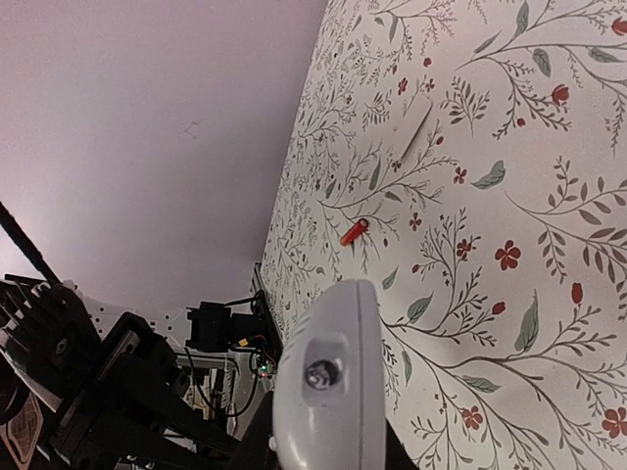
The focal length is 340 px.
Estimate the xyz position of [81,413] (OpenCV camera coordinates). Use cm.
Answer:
(-11.7, 9.0, 12.2)

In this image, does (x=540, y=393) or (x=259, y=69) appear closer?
(x=540, y=393)

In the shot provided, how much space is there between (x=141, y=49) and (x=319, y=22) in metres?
0.393

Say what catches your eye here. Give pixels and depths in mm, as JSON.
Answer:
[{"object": "thin pale strip", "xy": [416, 131], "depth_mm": 258}]

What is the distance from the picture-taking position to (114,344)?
158 millimetres

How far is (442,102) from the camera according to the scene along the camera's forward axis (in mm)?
231

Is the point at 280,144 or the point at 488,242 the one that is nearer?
the point at 488,242

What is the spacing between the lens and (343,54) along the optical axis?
0.447 meters

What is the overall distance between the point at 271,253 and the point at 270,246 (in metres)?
0.025

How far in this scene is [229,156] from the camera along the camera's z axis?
0.691 m

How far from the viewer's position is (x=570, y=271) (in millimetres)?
124

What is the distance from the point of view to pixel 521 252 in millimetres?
154

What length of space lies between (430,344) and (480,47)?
0.694 ft

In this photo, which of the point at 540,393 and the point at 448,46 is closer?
the point at 540,393

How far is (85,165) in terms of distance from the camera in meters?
0.601

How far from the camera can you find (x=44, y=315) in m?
0.084

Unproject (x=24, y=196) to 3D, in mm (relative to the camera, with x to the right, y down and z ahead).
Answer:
(-674, -87, 567)

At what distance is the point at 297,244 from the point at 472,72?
367 mm
